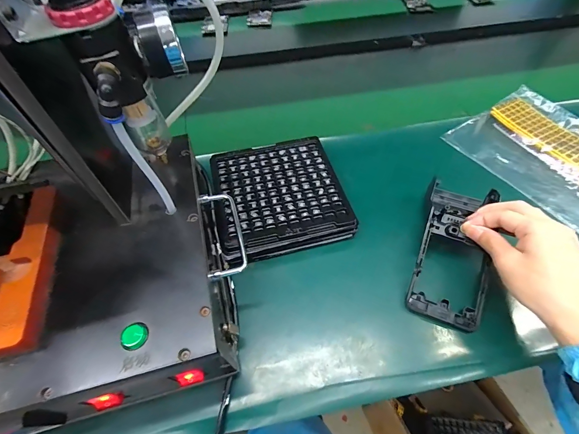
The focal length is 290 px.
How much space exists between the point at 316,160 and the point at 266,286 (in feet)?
0.61

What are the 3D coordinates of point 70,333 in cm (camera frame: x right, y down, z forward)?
(-15.7, 8.3, 20.2)

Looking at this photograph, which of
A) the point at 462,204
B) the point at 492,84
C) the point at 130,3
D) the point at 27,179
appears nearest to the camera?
the point at 27,179

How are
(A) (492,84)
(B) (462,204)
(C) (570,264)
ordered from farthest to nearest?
(A) (492,84) → (B) (462,204) → (C) (570,264)

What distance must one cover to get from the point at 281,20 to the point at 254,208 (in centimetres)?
71.0

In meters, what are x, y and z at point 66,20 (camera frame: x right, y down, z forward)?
(-0.123, -0.109, 0.160)

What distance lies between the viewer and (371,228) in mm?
379

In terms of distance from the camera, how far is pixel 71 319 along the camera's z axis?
8.14 inches

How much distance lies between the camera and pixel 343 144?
0.45m

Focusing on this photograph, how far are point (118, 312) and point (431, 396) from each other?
823 millimetres

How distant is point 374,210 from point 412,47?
1.750ft

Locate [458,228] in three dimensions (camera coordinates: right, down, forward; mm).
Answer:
(191, 13, 337)

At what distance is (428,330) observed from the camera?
1.050 feet

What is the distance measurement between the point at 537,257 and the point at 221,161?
36.3 cm

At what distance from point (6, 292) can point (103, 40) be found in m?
0.18

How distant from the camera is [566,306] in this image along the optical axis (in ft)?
0.79

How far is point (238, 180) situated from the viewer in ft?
1.28

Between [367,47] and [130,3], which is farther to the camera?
[130,3]

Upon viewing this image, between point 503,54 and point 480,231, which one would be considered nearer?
point 480,231

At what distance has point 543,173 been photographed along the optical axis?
427 millimetres

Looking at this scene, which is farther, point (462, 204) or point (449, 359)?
point (462, 204)

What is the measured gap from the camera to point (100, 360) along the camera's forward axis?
0.662ft

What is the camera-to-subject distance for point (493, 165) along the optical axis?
17.34 inches
